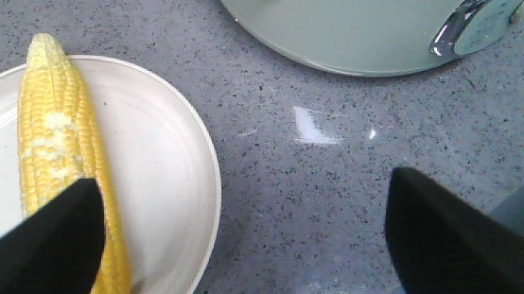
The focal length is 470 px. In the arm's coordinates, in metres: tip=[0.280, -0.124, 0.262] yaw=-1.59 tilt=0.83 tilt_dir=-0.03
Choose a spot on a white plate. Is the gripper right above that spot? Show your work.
White plate: pixel (164, 162)
Spot straight below the gripper: (232, 265)
Offset right in the image ≈ -0.048 m
Offset up in the image ≈ 0.064 m
Image right, in the arm's axes = (cos(yaw), sin(yaw)) = (cos(-1.59), sin(-1.59)) = (-0.019, -1.000)
Image up, in the arm's axes = (-sin(yaw), cos(yaw)) = (1.000, -0.019)
Move = offset right × image right + offset up × image up = -0.048 × (-0.019, -1.000) + 0.064 × (1.000, -0.019) = (0.065, 0.047) m
Goal = tip + move = (0.280, -0.124) + (0.065, 0.047) = (0.345, -0.077) m
Distance to move = √(0.065² + 0.047²) = 0.080 m
Lined up (within 0.02 m)? 0.080 ≥ 0.02, so no
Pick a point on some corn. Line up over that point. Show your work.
Corn: pixel (61, 147)
Spot straight below the gripper: (232, 265)
Offset right in the image ≈ -0.102 m
Offset up in the image ≈ 0.060 m
Image right, in the arm's axes = (cos(yaw), sin(yaw)) = (cos(-1.59), sin(-1.59)) = (-0.019, -1.000)
Image up, in the arm's axes = (-sin(yaw), cos(yaw)) = (1.000, -0.019)
Move = offset right × image right + offset up × image up = -0.102 × (-0.019, -1.000) + 0.060 × (1.000, -0.019) = (0.062, 0.101) m
Goal = tip + move = (0.280, -0.124) + (0.062, 0.101) = (0.342, -0.023) m
Distance to move = √(0.062² + 0.101²) = 0.119 m
Lined up already (within 0.02 m)? 0.119 ≥ 0.02, so no
